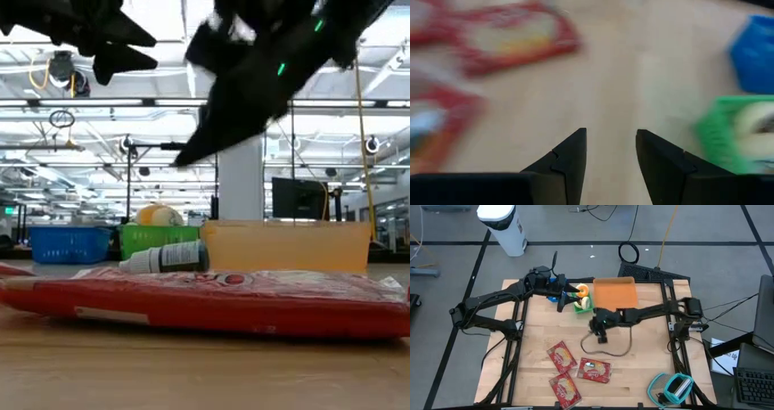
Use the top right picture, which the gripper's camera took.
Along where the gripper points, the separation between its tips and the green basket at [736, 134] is 2.8 in.
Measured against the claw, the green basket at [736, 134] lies right.
